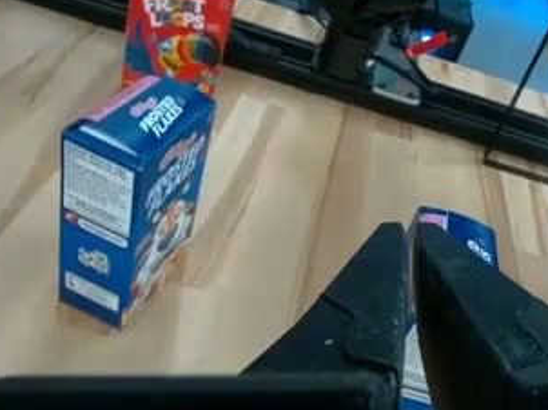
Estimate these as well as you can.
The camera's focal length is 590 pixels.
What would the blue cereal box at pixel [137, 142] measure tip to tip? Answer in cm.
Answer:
14 centimeters.
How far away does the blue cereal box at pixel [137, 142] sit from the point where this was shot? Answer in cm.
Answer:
27 centimeters.
